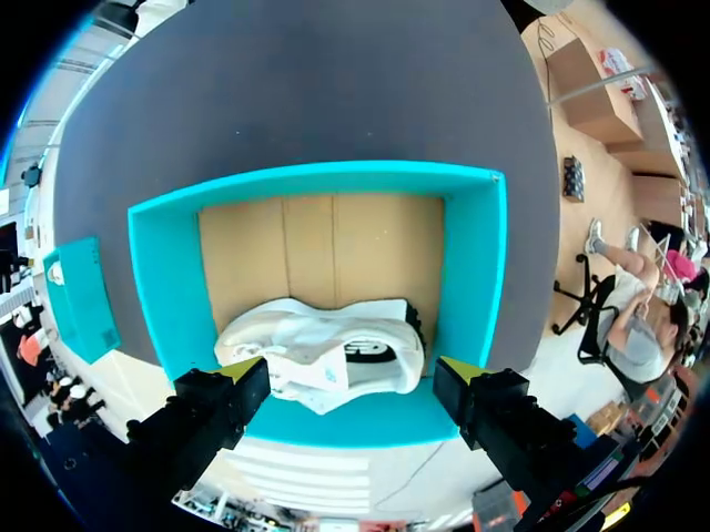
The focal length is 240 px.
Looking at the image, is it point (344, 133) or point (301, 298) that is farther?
point (301, 298)

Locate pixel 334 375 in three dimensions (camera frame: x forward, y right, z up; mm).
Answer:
(233, -20, -111)

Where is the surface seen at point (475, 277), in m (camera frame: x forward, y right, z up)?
(0.207, 0.119, -0.006)

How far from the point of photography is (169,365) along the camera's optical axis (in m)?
0.216

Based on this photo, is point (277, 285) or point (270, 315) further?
point (277, 285)

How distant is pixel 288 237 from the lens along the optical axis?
0.989 feet

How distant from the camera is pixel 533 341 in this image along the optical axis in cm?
33.9

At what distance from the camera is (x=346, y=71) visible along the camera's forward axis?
9.63 inches

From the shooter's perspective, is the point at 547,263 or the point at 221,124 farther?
the point at 547,263

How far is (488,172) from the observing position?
14.8cm

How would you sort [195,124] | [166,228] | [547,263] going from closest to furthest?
[166,228] → [195,124] → [547,263]

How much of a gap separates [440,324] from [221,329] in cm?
34.3

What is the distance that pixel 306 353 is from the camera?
0.736 ft

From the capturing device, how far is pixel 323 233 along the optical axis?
298 millimetres

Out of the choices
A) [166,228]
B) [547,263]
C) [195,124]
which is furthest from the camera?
[547,263]

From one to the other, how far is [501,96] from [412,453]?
765 millimetres

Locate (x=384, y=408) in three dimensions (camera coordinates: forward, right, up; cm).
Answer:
(27.8, 4.3, -18.6)

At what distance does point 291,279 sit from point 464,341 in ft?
0.766

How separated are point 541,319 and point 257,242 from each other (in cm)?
50.2

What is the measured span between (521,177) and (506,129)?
0.080m

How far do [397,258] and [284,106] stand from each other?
268 mm

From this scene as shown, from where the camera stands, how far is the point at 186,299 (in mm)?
273

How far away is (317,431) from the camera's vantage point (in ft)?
0.788
